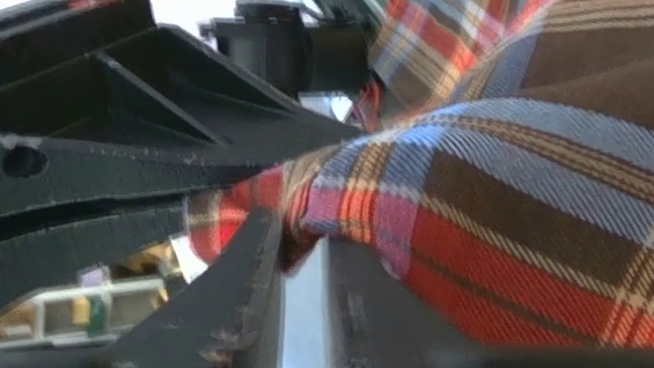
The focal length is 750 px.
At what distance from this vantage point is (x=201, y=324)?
0.278 ft

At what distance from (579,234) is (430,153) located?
32 mm

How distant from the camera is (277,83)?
57.4cm

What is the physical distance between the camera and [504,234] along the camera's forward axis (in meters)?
0.139

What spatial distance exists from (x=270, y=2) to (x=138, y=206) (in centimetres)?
42.1

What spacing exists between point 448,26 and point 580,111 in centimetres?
40.2

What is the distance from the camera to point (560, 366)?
35 mm

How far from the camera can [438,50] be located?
0.551 metres

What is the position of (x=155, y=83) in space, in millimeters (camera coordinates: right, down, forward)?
(-48, -28, 208)

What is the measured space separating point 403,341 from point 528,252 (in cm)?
6.6

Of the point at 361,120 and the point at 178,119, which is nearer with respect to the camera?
the point at 178,119

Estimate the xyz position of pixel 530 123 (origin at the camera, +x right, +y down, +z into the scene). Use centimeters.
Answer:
(4.0, -1.2, 14.6)

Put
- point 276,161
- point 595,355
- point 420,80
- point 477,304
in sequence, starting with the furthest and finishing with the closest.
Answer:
point 420,80 > point 276,161 > point 477,304 > point 595,355

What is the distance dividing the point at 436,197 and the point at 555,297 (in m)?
0.029

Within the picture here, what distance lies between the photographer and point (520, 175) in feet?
0.463

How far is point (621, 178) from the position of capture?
0.146 m

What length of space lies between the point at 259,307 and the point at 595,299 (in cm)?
7.4

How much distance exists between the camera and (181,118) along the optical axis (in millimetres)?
186

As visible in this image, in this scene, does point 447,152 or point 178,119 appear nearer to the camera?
point 447,152

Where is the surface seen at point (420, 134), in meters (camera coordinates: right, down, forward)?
(0.018, -0.010, 0.142)

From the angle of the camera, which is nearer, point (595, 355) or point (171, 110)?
point (595, 355)

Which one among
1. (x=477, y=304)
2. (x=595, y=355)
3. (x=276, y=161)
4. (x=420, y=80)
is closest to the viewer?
(x=595, y=355)

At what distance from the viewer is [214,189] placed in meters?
0.174
